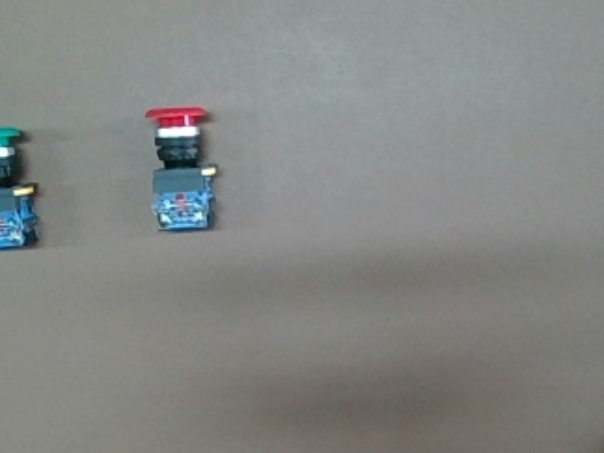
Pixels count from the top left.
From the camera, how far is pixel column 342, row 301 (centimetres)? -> 50.2 centimetres
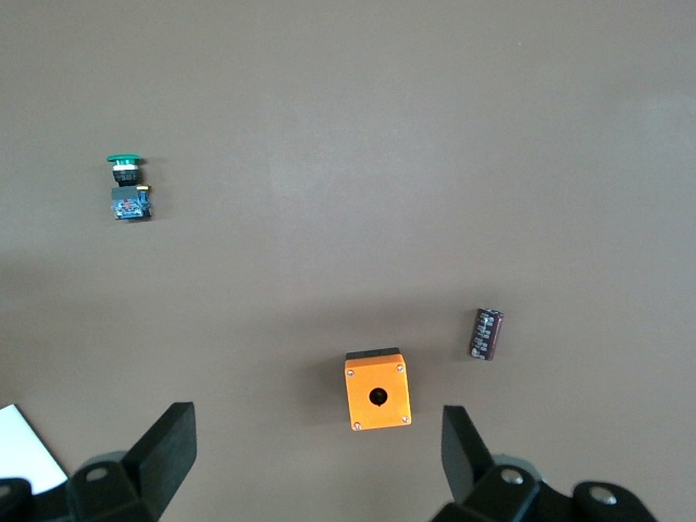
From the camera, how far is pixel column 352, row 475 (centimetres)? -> 57.7 centimetres
